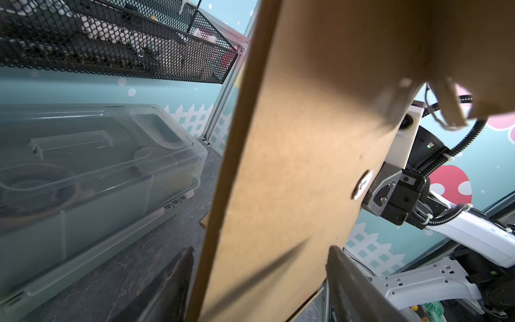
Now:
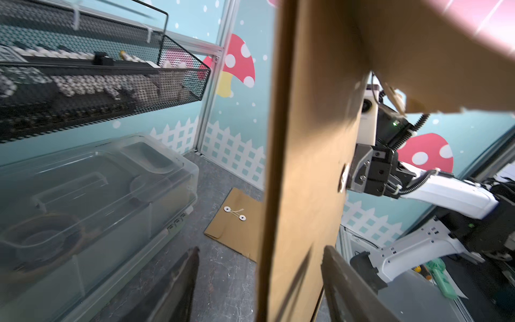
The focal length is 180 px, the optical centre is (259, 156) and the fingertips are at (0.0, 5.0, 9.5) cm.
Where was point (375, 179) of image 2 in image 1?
[396, 205]
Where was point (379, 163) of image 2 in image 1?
[406, 189]
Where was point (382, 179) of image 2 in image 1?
[405, 207]
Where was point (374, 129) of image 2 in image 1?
[408, 149]
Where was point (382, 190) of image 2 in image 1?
[402, 218]
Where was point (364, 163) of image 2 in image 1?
[388, 184]
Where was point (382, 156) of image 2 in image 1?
[411, 182]
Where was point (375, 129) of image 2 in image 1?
[409, 150]
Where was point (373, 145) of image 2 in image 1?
[403, 168]
